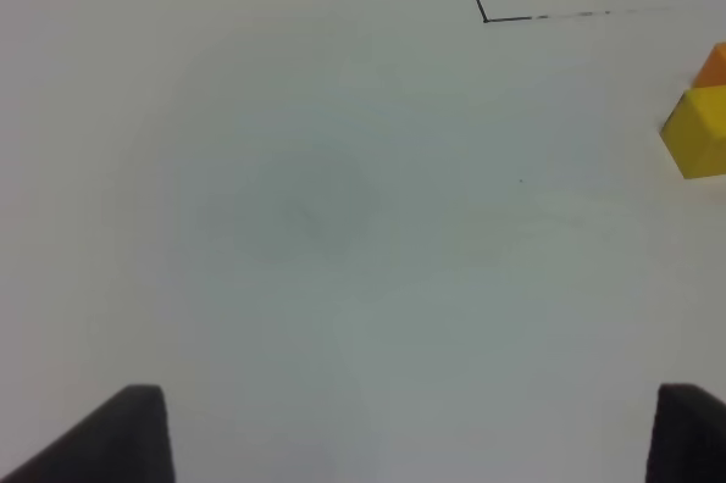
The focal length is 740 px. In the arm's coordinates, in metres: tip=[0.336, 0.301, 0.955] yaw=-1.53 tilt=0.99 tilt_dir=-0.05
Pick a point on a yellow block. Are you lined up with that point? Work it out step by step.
Yellow block: at (714, 132)
Going straight down, the gripper lands: below the image
Offset right in the image ≈ 0.210 m
Offset up in the image ≈ 0.241 m
Image right, in the arm's axes = (cos(yaw), sin(yaw)) = (cos(-1.53), sin(-1.53)) = (0.041, -0.999)
Image up, in the arm's axes = (-sin(yaw), cos(yaw)) = (0.999, 0.041)
Move = offset right × image right + offset up × image up = 0.210 × (0.041, -0.999) + 0.241 × (0.999, 0.041) = (0.249, -0.200) m
Target = tip + move = (0.336, 0.301) + (0.249, -0.200) = (0.585, 0.101) m
Length of the move = √(0.249² + (-0.200)²) = 0.319 m
Lined up (within 0.02 m)? 0.319 ≥ 0.02, so no
